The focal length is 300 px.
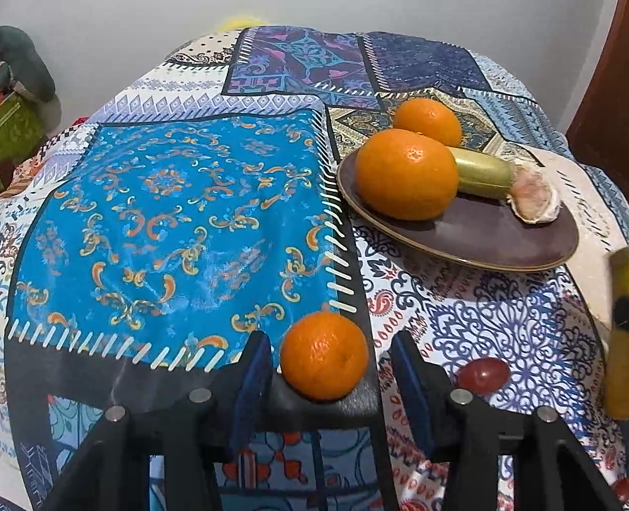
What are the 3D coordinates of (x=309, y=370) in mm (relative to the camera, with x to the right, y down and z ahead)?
(-2, 44, 110)

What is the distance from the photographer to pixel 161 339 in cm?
13.7

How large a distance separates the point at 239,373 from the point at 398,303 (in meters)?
0.095

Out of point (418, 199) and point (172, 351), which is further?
point (418, 199)

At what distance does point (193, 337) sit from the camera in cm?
14.1

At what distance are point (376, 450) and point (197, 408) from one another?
83 mm

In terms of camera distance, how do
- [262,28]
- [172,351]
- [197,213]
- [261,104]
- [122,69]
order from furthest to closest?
[122,69], [262,28], [261,104], [197,213], [172,351]

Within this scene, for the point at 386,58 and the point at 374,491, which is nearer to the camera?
the point at 374,491

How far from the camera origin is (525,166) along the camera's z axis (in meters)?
0.207

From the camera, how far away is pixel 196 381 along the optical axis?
127 millimetres

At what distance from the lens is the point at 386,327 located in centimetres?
14.5

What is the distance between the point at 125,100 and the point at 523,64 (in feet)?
6.038

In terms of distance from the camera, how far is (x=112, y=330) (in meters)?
0.129

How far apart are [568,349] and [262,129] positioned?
0.310 meters

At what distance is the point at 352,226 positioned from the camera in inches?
7.34

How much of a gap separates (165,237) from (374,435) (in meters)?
0.155

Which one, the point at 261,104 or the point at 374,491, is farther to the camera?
the point at 261,104

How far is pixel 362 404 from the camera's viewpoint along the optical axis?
12.3 centimetres

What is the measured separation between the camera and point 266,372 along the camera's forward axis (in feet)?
0.355

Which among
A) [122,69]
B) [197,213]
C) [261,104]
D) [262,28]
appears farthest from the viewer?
[122,69]

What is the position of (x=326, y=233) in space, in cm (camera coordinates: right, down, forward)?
(0.7, -1.3, 17.5)

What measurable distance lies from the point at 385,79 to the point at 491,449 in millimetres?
452

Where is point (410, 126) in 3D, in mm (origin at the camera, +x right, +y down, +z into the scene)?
(79, -108, 227)
